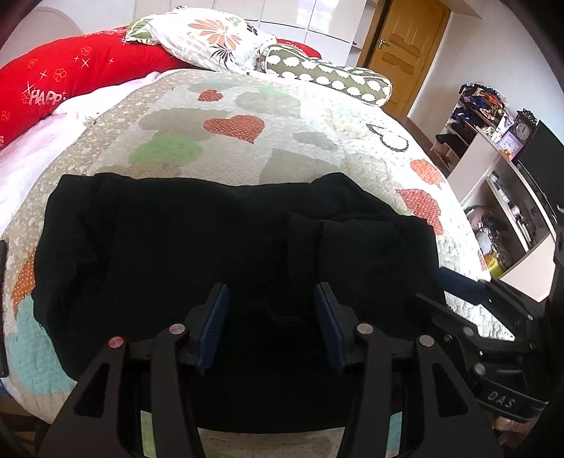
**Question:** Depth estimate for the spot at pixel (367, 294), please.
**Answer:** It's 0.136 m away.

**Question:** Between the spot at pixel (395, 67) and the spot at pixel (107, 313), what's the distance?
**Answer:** Looks like 3.158 m.

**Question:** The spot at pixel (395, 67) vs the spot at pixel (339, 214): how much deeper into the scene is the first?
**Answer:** My estimate is 1.617 m.

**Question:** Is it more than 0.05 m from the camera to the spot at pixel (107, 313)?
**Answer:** yes

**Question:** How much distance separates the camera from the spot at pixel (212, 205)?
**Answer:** Roughly 0.156 m.

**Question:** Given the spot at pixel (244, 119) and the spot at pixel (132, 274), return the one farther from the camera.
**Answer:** That would be the spot at pixel (244, 119).

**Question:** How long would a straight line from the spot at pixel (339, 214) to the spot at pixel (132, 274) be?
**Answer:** Just about 0.171 m.

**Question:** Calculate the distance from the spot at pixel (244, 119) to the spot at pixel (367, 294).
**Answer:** approx 0.302 m

